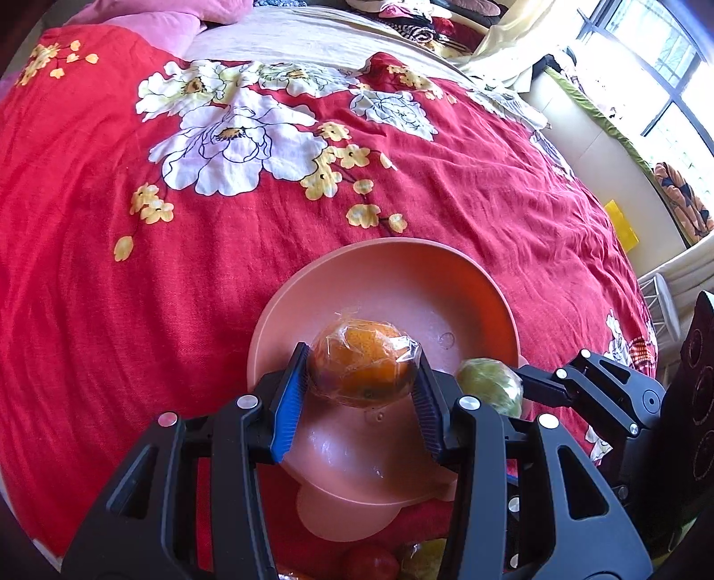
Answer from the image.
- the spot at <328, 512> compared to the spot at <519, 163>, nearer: The spot at <328, 512>.
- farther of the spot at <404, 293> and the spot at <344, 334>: The spot at <404, 293>.
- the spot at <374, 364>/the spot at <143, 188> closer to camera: The spot at <374, 364>.
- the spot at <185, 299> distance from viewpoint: 12.3 centimetres.
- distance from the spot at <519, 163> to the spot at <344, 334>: 36.1 centimetres.
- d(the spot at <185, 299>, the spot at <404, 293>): 12.3 centimetres.
